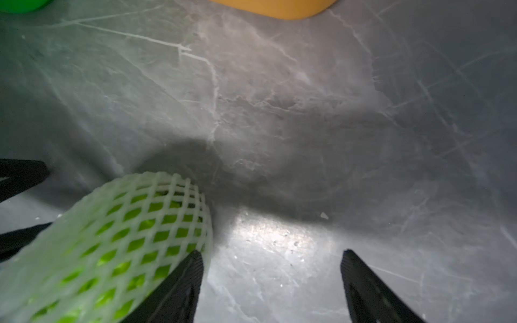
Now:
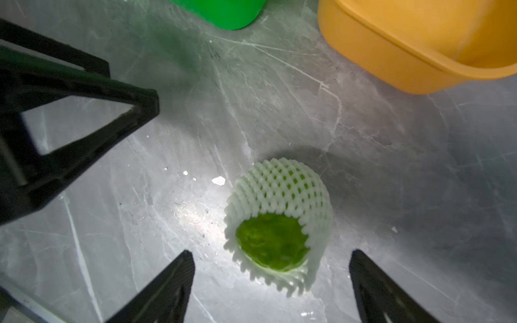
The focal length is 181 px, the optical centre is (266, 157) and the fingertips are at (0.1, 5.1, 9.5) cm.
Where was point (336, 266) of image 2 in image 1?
[264, 277]
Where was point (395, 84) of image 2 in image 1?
[276, 12]
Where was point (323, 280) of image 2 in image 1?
[252, 296]
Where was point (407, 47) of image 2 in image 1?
out of view
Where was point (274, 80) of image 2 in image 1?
[119, 64]
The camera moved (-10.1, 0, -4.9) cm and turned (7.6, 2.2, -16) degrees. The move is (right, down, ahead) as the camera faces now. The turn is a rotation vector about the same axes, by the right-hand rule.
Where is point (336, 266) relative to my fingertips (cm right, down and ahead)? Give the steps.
In image 1: (264, 277)
Lens distortion: small
With the camera's turn undone = (264, 277) rotated by (-7.6, -2.2, 16) degrees = (216, 309)
Shift in x = 216 - 336 = -120 px
Pixels from centre = 216 - 266 = -50 px
Depth = (focal length × move right - pixels from centre × move ahead) / shift = (181 × (-10.1) - (-50) × (-4.9)) / (-120) = (-1828.1 - 245) / (-120) = -2073.1 / (-120) = 17.3 cm
Right of the camera ≈ 6.7 cm
Down from the camera ≈ 9.8 cm
Offset = (right, down, depth) - fingertips = (6.7, 9.8, 17.3) - (0.1, 5.1, 9.5) = (6.6, 4.7, 7.8) cm
Is that point where the fingertips would close? no
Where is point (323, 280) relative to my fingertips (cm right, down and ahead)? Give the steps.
In image 1: (252, 296)
Lens distortion: small
With the camera's turn undone = (252, 296) rotated by (-7.6, -2.2, 16) degrees = (197, 328)
Shift in x = 197 - 323 = -126 px
Pixels from centre = 197 - 266 = -69 px
Depth = (focal length × move right - pixels from centre × move ahead) / shift = (181 × (-10.1) - (-69) × (-4.9)) / (-126) = (-1828.1 - 338.1) / (-126) = -2166.2 / (-126) = 17.2 cm
Right of the camera ≈ 5.4 cm
Down from the camera ≈ 10.9 cm
Offset = (right, down, depth) - fingertips = (5.4, 10.9, 17.2) - (0.1, 5.1, 9.5) = (5.3, 5.8, 7.7) cm
Is that point where the fingertips would close? no
